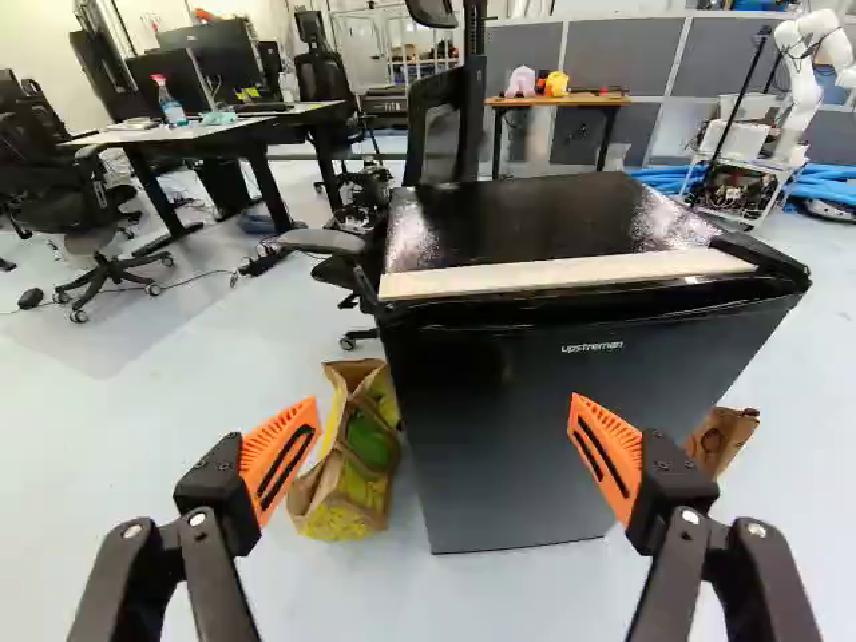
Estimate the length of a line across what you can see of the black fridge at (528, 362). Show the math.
Physical size ≈ 45.0 cm
Edge pixels: (393, 370), (758, 349)
Size in pixels = √((758 − 393)² + (370 − 349)²) = 366 px
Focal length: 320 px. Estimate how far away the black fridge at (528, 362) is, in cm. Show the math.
Distance = focal length × physical size / size in pixels = 320 × 45.0 / 366 = 39.3 cm
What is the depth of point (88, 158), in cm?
132.2
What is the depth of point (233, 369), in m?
1.406
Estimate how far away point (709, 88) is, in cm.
237.0
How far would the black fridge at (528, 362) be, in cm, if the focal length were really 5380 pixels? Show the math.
Distance = focal length × physical size / size in pixels = 5380 × 45.0 / 366 = 661.5 cm
